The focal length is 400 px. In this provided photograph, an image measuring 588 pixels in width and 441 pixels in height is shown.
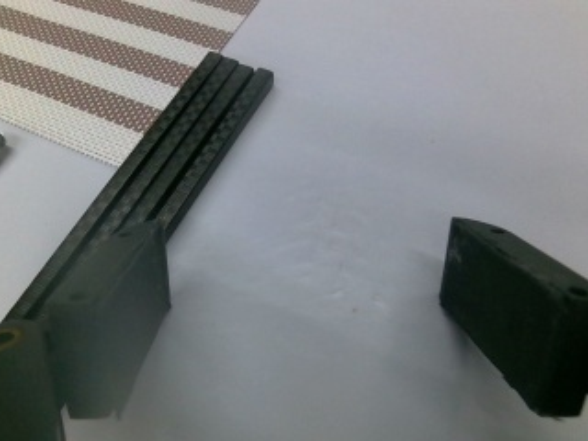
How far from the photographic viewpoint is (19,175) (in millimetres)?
118

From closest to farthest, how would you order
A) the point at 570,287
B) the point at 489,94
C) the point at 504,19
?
1. the point at 570,287
2. the point at 489,94
3. the point at 504,19

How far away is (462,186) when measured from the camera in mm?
122

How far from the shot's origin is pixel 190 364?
0.095 meters

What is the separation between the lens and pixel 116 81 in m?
0.138

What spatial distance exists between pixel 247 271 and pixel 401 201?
0.049 meters

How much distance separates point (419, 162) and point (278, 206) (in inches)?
1.83

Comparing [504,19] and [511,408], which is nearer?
[511,408]

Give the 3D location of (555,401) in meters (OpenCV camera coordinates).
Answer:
(0.040, 0.028, 0.063)

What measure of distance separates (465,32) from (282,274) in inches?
4.78

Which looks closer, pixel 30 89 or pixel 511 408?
pixel 511 408

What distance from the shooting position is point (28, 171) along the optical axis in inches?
4.68

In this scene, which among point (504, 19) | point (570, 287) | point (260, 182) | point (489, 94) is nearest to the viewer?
point (570, 287)

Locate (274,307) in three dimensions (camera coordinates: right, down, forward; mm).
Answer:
(-5, 22, 102)

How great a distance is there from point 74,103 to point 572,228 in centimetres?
16.0

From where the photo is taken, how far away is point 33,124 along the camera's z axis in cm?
12.8

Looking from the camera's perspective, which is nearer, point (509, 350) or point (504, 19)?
point (509, 350)

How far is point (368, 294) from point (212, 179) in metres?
0.056

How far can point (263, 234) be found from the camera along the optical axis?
0.112 meters

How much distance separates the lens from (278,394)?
0.303ft

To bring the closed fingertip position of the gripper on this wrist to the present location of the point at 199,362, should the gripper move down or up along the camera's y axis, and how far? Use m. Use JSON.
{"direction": "down", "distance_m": 0.028}

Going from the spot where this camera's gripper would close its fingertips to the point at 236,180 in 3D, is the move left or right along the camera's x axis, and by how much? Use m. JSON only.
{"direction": "left", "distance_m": 0.020}

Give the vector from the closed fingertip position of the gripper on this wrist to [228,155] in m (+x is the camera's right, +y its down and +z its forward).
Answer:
(-0.023, -0.027, 0.012)

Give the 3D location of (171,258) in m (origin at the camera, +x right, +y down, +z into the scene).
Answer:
(-0.034, 0.010, 0.108)

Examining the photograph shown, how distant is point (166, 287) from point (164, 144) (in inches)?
1.82

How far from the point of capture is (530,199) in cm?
12.1

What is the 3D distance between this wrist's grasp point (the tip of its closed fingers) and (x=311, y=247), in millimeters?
3
